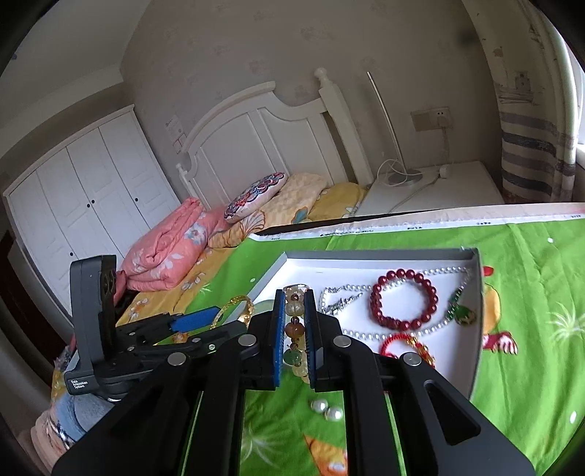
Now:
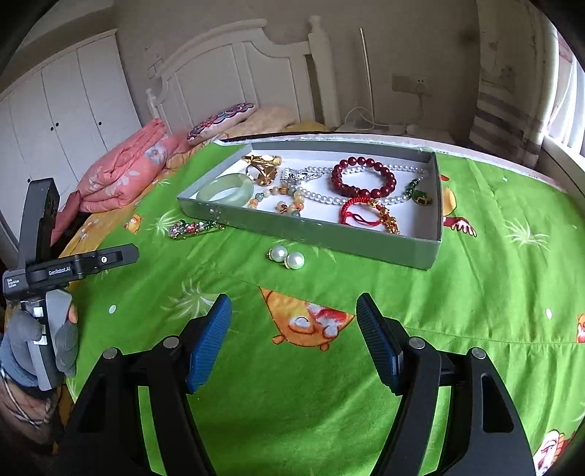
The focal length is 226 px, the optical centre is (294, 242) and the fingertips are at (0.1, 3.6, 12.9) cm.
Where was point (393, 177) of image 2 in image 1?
[434, 293]
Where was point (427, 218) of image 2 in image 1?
[468, 345]
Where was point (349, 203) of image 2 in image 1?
[388, 342]
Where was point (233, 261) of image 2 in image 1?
[279, 406]
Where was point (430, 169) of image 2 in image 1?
[474, 267]
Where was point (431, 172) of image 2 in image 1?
[474, 271]
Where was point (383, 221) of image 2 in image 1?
[422, 361]
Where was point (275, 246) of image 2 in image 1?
[316, 399]
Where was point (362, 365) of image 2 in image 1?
out of view
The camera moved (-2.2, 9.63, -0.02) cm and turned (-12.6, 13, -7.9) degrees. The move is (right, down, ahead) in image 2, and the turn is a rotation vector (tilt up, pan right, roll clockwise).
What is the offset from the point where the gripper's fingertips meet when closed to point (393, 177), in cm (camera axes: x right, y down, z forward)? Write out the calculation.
In image 1: (434, 293)
Lens distortion: too large to triangulate
Depth ~ 23.5 cm
Right of the camera ~ 11.3 cm
Down from the camera ~ -7.4 cm
Offset = (right, down, depth) - fingertips = (11.3, -7.4, 23.5) - (0.1, 3.6, 12.9) = (11.2, -11.0, 10.6) cm
Between the fingers? no
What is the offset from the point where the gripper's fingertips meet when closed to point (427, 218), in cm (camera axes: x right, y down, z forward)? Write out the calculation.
In image 1: (468, 345)
Lens distortion: too large to triangulate
Depth ~ 19.0 cm
Right of the camera ~ 12.8 cm
Down from the camera ~ -2.3 cm
Offset = (right, down, depth) - fingertips = (12.8, -2.3, 19.0) - (0.1, 3.6, 12.9) = (12.7, -5.9, 6.1) cm
Between the fingers? no
